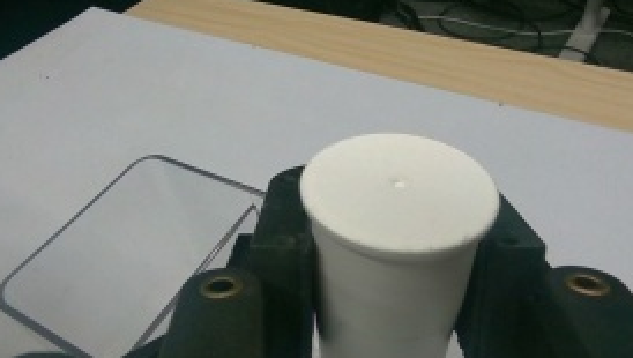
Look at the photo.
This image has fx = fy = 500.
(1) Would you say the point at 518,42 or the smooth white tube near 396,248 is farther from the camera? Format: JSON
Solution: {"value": "point at 518,42"}
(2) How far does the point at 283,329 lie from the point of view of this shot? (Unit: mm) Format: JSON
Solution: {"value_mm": 76}
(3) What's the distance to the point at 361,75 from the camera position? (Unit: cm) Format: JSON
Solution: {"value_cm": 35.7}
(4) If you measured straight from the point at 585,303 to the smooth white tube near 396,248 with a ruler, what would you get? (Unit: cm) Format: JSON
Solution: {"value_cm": 2.5}
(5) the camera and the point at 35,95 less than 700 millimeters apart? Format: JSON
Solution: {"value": true}
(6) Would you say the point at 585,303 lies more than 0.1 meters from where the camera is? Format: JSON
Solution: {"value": false}
